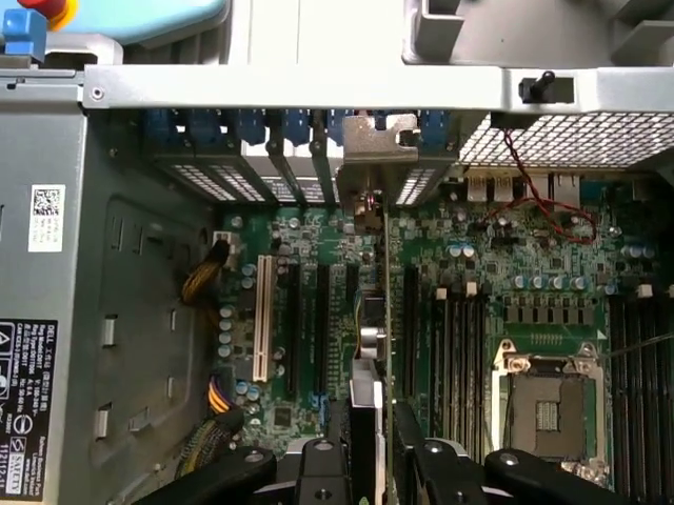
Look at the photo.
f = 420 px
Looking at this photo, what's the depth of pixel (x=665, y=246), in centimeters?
~28.9 cm
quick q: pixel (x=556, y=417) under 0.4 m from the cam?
yes
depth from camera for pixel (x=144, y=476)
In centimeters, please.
~21.0 cm
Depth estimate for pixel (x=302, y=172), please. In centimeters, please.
~22.2 cm
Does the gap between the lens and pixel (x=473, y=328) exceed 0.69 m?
no
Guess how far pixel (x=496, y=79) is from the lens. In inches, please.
~5.9 in
